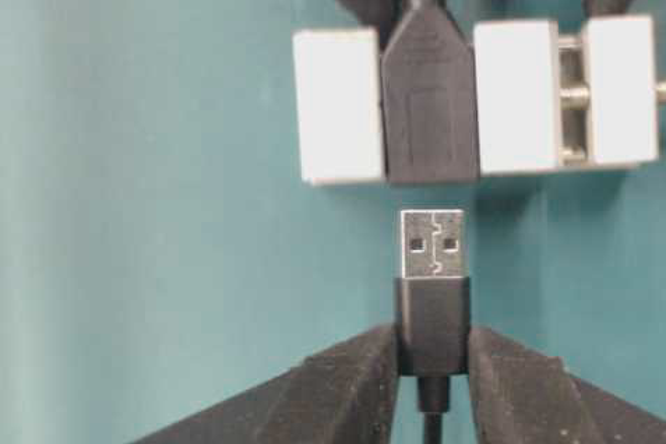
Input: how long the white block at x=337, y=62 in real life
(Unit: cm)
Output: 3.1
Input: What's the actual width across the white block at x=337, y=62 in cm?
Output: 1.7
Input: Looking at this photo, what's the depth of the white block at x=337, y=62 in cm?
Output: 18.7
